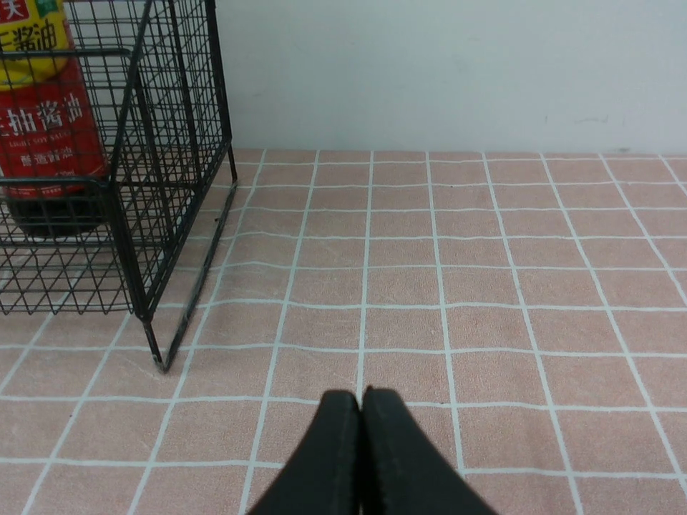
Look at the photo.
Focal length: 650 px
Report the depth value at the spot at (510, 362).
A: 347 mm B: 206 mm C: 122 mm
A
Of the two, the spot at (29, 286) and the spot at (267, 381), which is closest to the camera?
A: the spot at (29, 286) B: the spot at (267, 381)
B
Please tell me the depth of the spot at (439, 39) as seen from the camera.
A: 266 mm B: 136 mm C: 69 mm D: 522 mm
D
